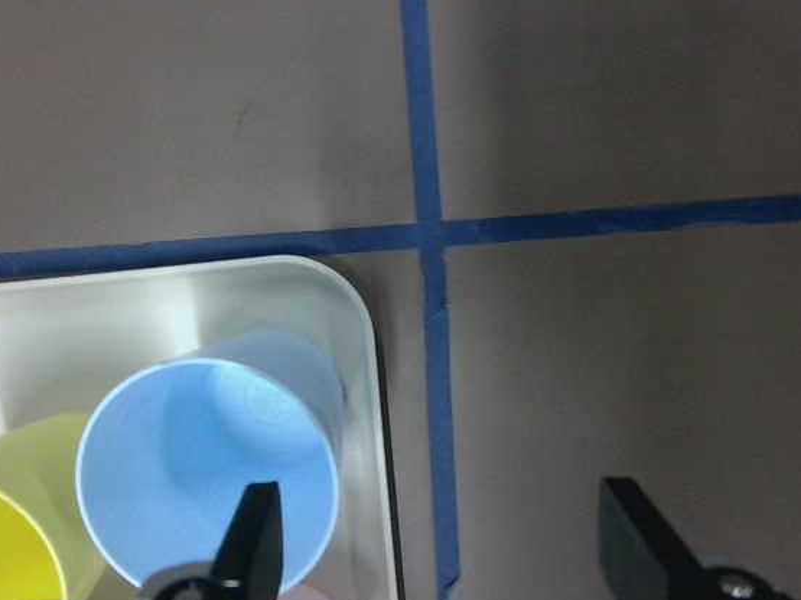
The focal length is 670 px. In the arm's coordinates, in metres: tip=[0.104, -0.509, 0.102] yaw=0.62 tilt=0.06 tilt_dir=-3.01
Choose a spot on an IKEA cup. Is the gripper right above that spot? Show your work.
IKEA cup: pixel (220, 418)
Going straight down, the gripper lands at: (433, 385)
Gap right in the picture: about -0.086 m
Gap up in the picture: about -0.011 m
Picture right, in the arm's axes = (cos(yaw), sin(yaw)) = (cos(0.62), sin(0.62)) = (0.814, 0.581)
Picture up, in the arm's axes = (-sin(yaw), cos(yaw)) = (-0.581, 0.814)
Move = gap right * picture right + gap up * picture up = -0.086 * (0.814, 0.581) + (-0.011) * (-0.581, 0.814) = (-0.064, -0.059) m
Goal = tip + move = (0.104, -0.509) + (-0.064, -0.059) = (0.040, -0.568) m
Length of the move = sqrt((-0.064)^2 + (-0.059)^2) = 0.087 m
Lined up (within 0.02 m)? 0.087 >= 0.02, so no
